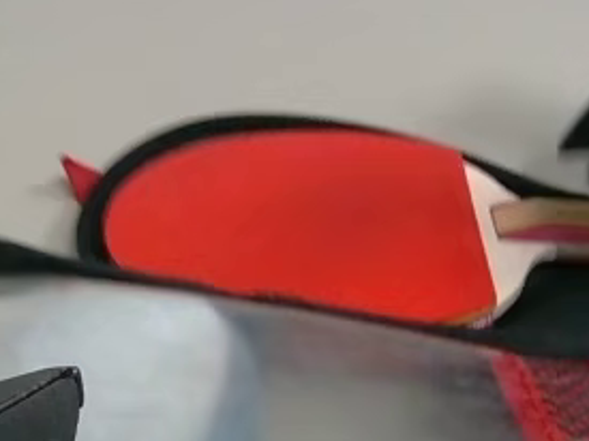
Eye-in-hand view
Can you tell how much farther the camera is from the spot at [414, 146] than from the spot at [420, 315]? No need to be exact.
approx. 8 cm
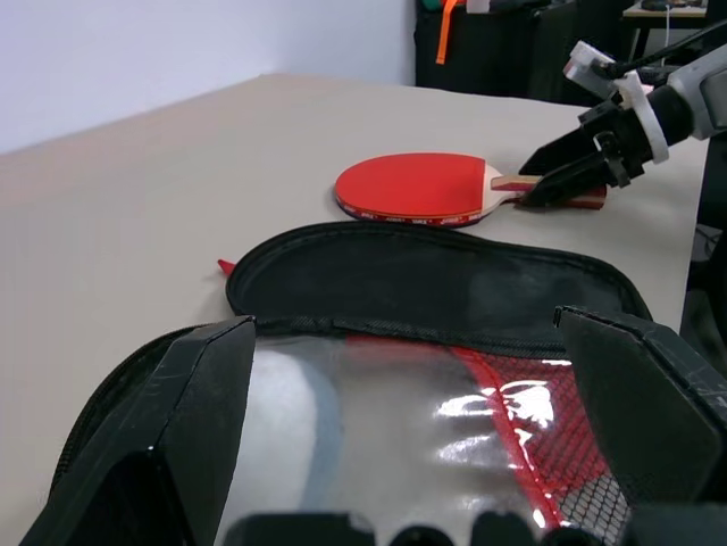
Can you tell how much farther the camera is from the spot at [245, 185] than from the spot at [322, 288]? No need to be exact.
approx. 14 cm
